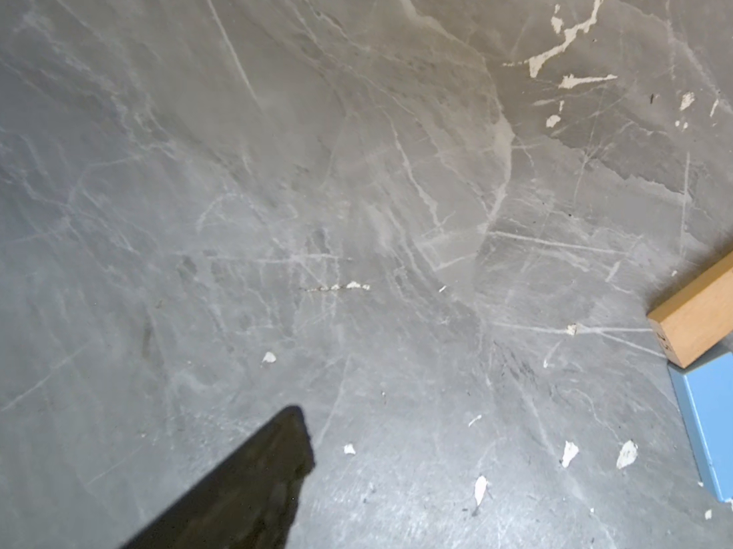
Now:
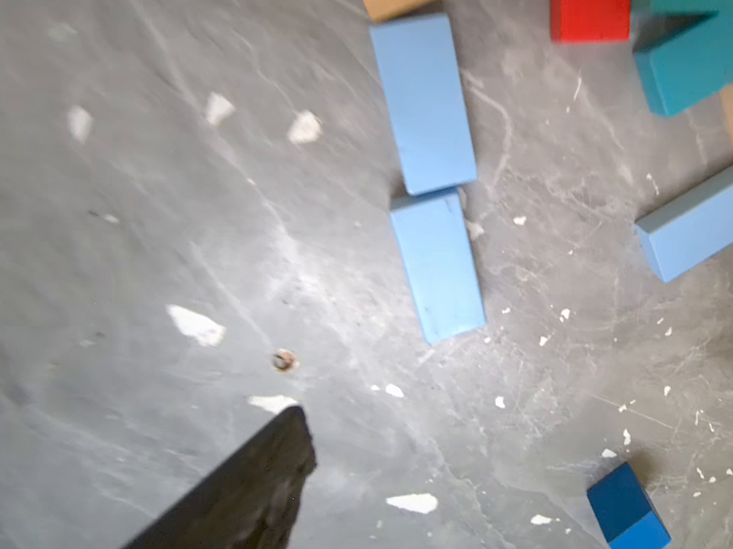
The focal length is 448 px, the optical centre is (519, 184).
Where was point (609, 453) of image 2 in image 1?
out of view
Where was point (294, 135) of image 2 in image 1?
[620, 462]
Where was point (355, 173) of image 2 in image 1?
[663, 484]
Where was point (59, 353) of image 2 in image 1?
out of view
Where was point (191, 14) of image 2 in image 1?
[553, 385]
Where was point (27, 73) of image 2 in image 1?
[450, 457]
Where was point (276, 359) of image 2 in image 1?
out of view
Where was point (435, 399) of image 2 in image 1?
out of view
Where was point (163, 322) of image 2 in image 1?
out of view
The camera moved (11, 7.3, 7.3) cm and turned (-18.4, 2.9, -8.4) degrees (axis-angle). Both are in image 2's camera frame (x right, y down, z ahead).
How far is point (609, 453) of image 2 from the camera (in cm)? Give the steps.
Match in image 1: out of view, so can't triangulate
Depth by eye ~ 26.2 cm
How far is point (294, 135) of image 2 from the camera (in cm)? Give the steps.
Match in image 1: (620, 462)
Lens distortion: small, but non-square pixels can throw off triangulation
Depth by eye ~ 17.4 cm
